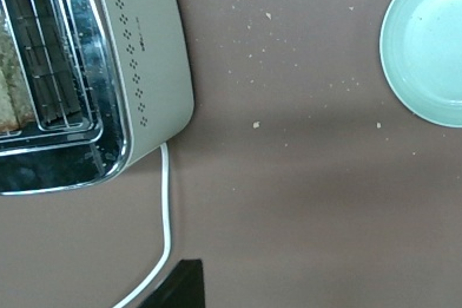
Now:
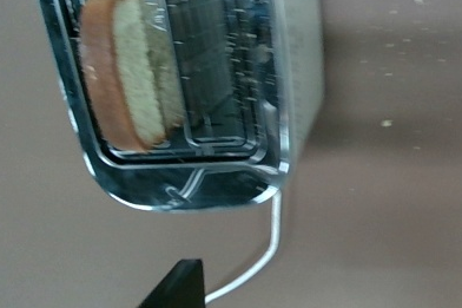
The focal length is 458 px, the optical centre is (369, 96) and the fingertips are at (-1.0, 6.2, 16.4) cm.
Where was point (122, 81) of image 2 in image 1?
out of view
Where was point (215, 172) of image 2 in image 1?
[63, 153]
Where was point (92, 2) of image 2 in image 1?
out of view
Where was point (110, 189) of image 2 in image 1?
out of view
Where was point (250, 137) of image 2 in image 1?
[91, 120]
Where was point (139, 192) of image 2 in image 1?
out of view
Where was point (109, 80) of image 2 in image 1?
out of view
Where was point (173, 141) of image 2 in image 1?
[25, 129]
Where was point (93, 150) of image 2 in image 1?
out of view
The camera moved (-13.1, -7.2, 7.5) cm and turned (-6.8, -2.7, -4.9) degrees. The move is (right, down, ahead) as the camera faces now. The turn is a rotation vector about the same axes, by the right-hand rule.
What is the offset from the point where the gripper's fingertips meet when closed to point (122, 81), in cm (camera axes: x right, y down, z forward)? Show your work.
Match in image 1: out of view, so can't triangulate
Depth by eye ≈ 25.3 cm
Right of the camera ≈ -13.8 cm
Down from the camera ≈ -0.8 cm
Offset = (right, down, depth) − fingertips = (-13.8, -0.8, 25.3) − (-1.0, 6.2, 16.4) = (-12.8, -7.0, 8.9) cm
Between the fingers? no
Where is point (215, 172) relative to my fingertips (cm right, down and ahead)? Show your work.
Match in image 1: (63, 153)
Lens distortion: small
Corrected for the turn = (63, 153) rotated by (6.8, 2.7, 4.9) degrees = (93, 73)
Disparity in x = 93 − 215 = -122 px
Pixels from centre = 93 − 369 = -276 px
Depth = (focal length × move right − pixels from centre × move ahead) ÷ disparity = (458 × (-13.1) − (-276) × 7.5) ÷ (-122) = (-5999.8 − (-2070)) ÷ (-122) = -3929.8 ÷ (-122) = 32.2 cm
Right of the camera = (x − centre x) × depth ÷ focal length = (215 − 369) × 32.2 ÷ 458 = -10.8 cm
Down from the camera = (y − centre y) × depth ÷ focal length = (172 − 96) × 32.2 ÷ 458 = 5.3 cm
Offset = (right, down, depth) − fingertips = (-10.8, 5.3, 32.2) − (-1.0, 6.2, 16.4) = (-9.8, -0.9, 15.8) cm
Between the fingers? no
